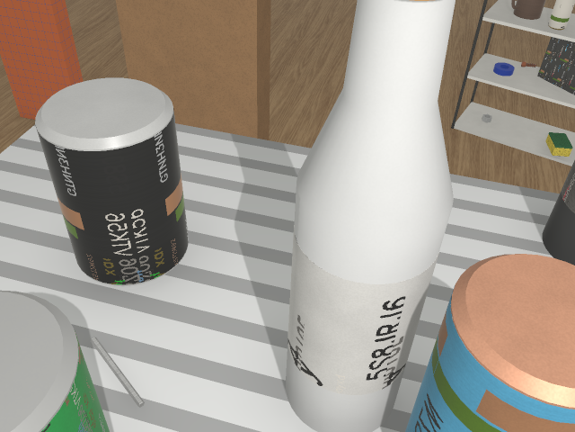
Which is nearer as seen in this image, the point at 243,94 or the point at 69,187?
the point at 69,187

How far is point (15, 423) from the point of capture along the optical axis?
167 millimetres

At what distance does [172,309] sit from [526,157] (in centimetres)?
184.3

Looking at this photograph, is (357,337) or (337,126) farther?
(357,337)

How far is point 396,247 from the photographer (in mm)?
196

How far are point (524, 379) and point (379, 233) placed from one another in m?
0.064

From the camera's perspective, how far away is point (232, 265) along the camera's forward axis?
1.218 ft

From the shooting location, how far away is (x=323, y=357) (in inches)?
9.63

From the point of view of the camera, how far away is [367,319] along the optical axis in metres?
0.221

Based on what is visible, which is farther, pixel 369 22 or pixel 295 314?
pixel 295 314

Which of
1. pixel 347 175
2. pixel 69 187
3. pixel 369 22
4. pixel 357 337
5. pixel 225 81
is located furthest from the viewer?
pixel 225 81

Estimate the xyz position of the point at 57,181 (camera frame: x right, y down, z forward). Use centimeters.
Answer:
(-12.6, -1.9, 30.7)

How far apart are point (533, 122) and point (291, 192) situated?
1917 mm

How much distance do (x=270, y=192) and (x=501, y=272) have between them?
0.814ft

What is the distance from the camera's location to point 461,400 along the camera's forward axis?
19.6cm

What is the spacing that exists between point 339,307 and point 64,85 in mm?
1876

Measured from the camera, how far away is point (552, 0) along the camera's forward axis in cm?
311.6

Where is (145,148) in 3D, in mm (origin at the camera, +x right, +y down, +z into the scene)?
(-75, -36, 295)

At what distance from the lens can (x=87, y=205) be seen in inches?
12.13

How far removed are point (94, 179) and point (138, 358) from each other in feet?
0.337

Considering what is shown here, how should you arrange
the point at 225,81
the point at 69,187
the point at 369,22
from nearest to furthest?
the point at 369,22, the point at 69,187, the point at 225,81

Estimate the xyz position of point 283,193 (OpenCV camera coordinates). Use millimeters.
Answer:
(-3, -18, 432)

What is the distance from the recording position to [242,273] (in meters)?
0.367
